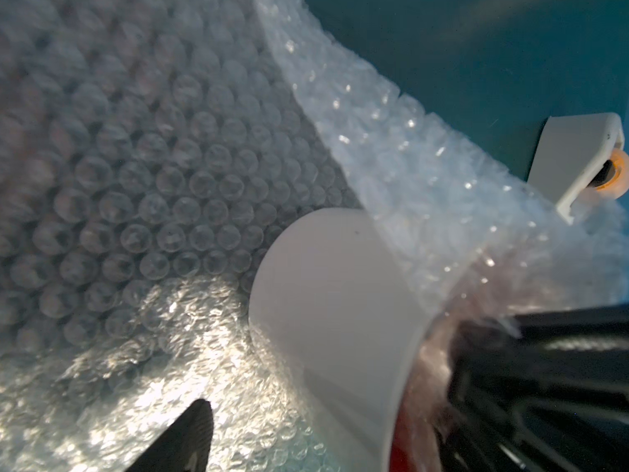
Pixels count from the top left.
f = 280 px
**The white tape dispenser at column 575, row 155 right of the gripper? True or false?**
true

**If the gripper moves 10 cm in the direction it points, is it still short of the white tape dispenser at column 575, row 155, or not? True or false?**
true

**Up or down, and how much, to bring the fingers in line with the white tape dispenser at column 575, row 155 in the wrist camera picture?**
up by 3.7 cm

